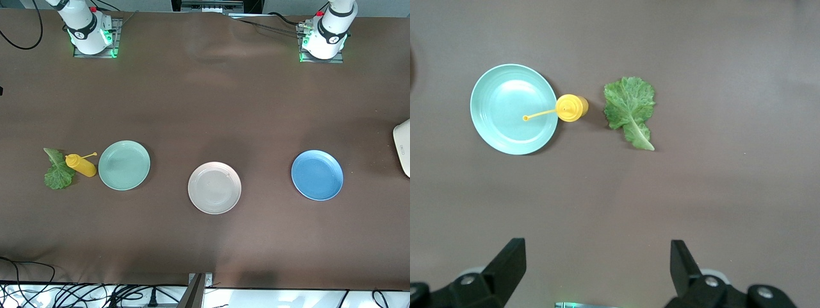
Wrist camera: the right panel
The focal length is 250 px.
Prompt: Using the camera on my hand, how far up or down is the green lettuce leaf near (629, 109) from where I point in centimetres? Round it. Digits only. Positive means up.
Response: 11

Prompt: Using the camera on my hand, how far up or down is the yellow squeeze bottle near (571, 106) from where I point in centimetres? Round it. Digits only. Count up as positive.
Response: 11

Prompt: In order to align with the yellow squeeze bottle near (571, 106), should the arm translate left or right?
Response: left

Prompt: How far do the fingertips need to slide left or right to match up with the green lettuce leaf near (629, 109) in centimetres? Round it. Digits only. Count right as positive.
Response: 4

